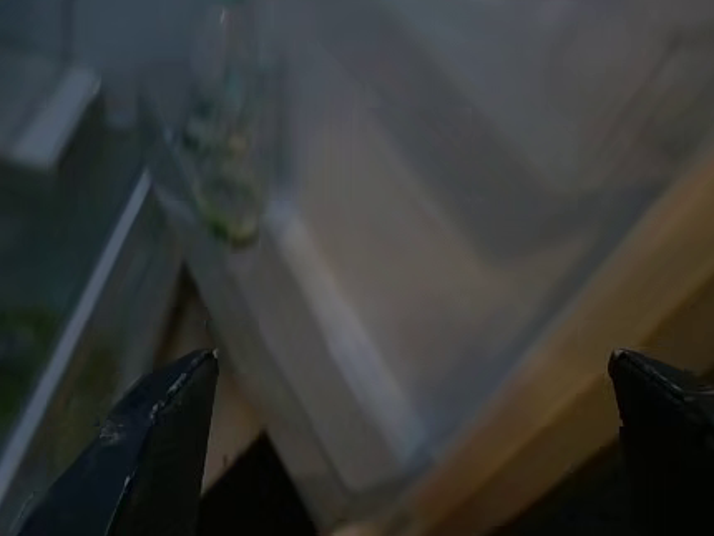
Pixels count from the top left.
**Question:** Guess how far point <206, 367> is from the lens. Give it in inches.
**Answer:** 4.2 in.

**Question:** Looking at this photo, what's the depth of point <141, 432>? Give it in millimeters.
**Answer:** Close to 80 mm.

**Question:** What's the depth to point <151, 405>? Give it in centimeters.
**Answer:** I'd say 8.6 cm.

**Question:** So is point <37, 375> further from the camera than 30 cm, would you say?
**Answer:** Yep.

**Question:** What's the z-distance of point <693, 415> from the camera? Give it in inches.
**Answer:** 3.2 in or so.

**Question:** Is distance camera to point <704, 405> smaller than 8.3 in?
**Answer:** Yep.

